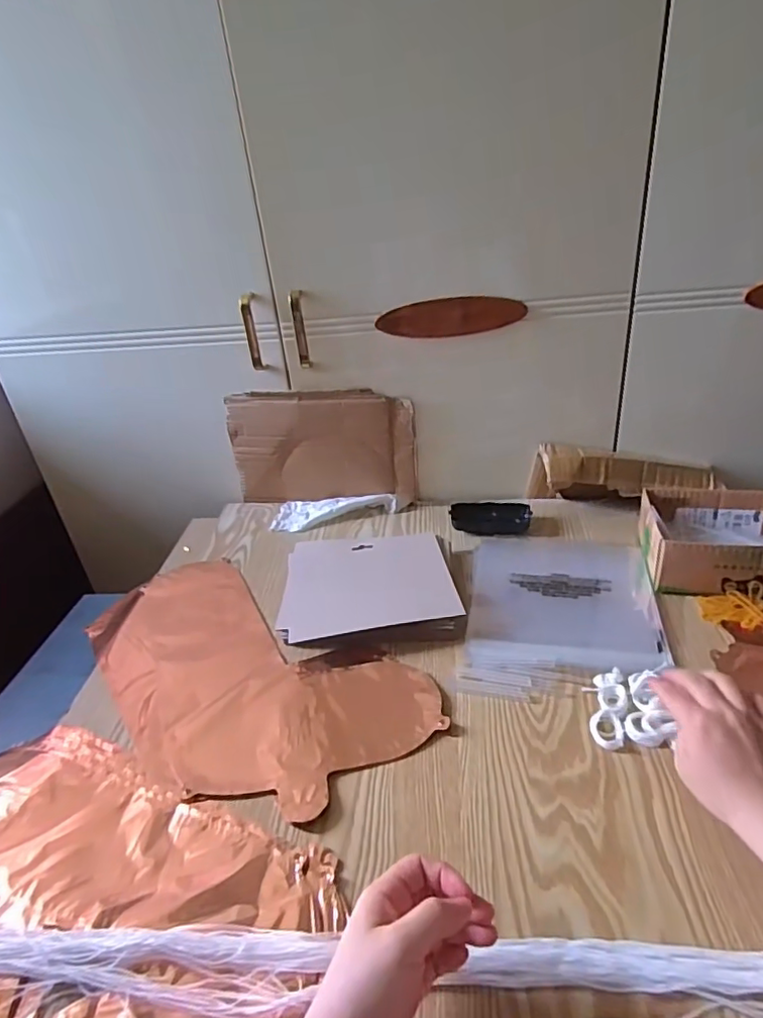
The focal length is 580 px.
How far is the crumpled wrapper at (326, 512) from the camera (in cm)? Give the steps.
Opposite edges: (271, 522), (397, 500)
Physical size ≈ 18.8 cm
Size in pixels = √((397 − 271)² + (522 − 500)²) = 128 px
Distance = focal length × physical size ÷ size in pixels = 580 × 18.8 ÷ 128 = 85.2 cm
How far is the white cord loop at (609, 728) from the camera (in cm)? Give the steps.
Opposite edges: (606, 710), (606, 750)
Physical size ≈ 3.6 cm
Size in pixels = 750 − 710 = 40 px
Distance = focal length × physical size ÷ size in pixels = 580 × 3.6 ÷ 40 = 52.2 cm
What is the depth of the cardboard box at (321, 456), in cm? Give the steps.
Opposite edges: (231, 449), (416, 445)
Physical size ≈ 27.3 cm
Size in pixels = √((416 − 231)² + (449 − 445)²) = 185 px
Distance = focal length × physical size ÷ size in pixels = 580 × 27.3 ÷ 185 = 85.6 cm
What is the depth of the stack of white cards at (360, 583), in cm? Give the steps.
Opposite edges: (275, 626), (461, 597)
Physical size ≈ 22.0 cm
Size in pixels = √((461 − 275)² + (626 − 597)²) = 188 px
Distance = focal length × physical size ÷ size in pixels = 580 × 22.0 ÷ 188 = 67.9 cm
